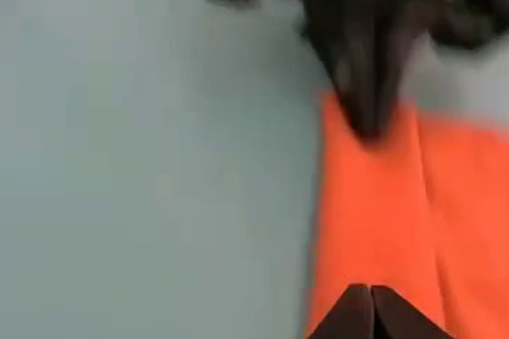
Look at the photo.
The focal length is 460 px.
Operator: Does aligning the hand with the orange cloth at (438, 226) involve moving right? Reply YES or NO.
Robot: YES
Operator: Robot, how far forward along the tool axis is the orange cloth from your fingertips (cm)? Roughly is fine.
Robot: 14
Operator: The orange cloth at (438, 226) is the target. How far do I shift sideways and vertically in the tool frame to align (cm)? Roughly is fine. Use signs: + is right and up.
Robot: [5, -3]
